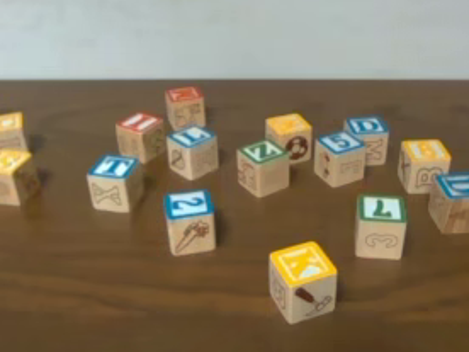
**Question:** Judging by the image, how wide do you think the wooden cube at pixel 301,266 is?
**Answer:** 4.0 centimeters

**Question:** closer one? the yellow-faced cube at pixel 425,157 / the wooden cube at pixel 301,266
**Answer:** the wooden cube

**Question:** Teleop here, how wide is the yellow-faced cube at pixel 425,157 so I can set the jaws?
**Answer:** 3.8 centimeters

